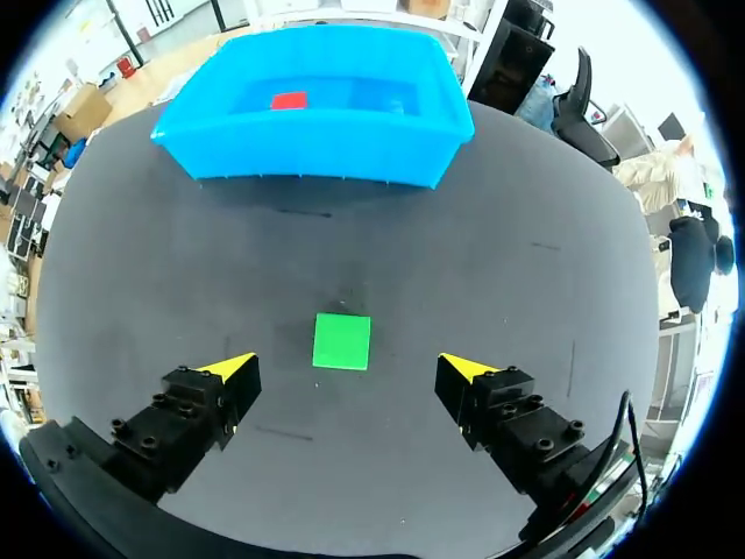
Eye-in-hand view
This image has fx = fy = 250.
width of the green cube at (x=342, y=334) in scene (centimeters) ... 2.8
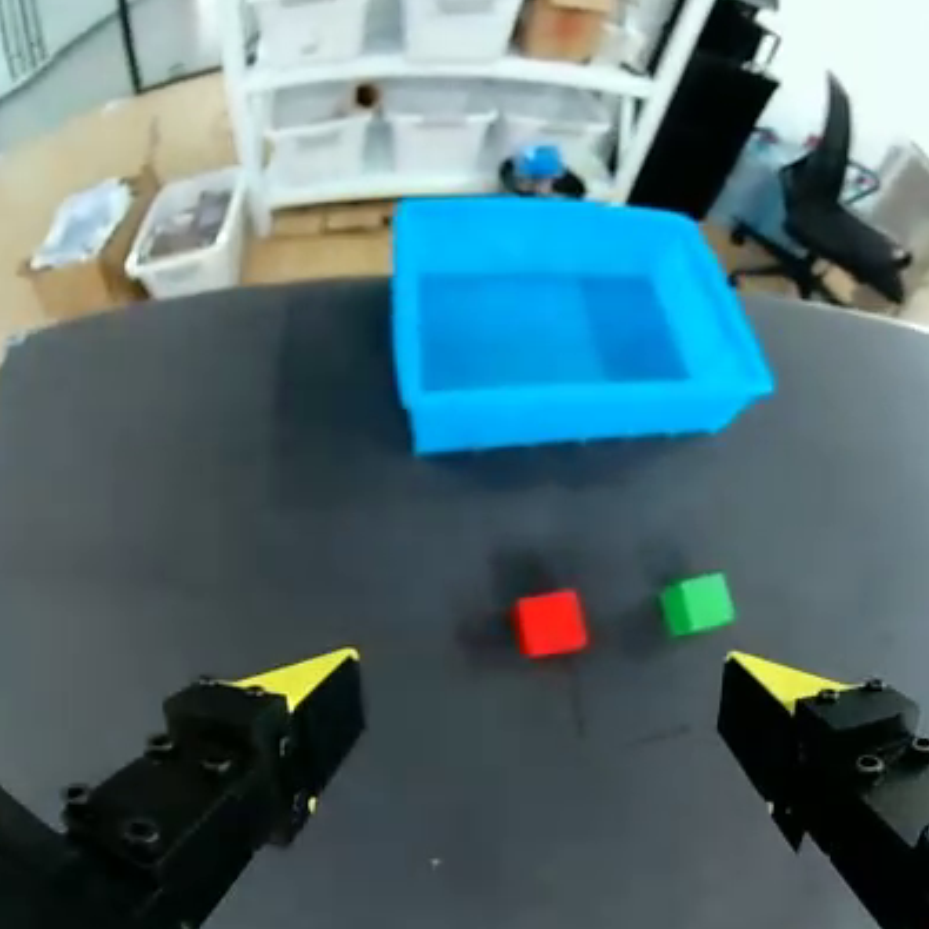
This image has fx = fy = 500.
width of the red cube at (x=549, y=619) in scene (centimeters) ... 3.6
